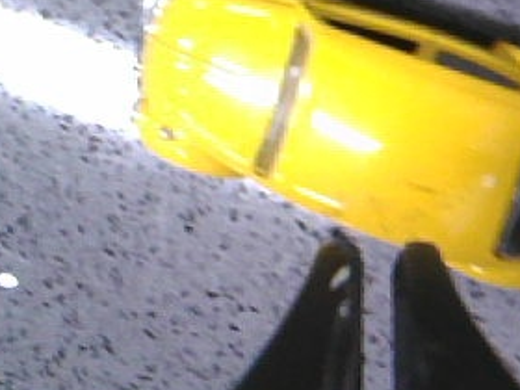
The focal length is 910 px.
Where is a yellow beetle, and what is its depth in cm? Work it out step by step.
Pixel: (407, 130)
Edge pixels: (352, 227), (428, 27)
Size in pixels = √((428 - 352)² + (227 - 27)²) = 214 px
Actual size ≈ 4.1 cm
Distance = focal length × actual size / size in pixels = 910 × 4.1 / 214 = 17.4 cm
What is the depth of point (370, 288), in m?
0.099
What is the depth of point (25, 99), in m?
0.213
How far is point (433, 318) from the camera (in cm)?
9.2
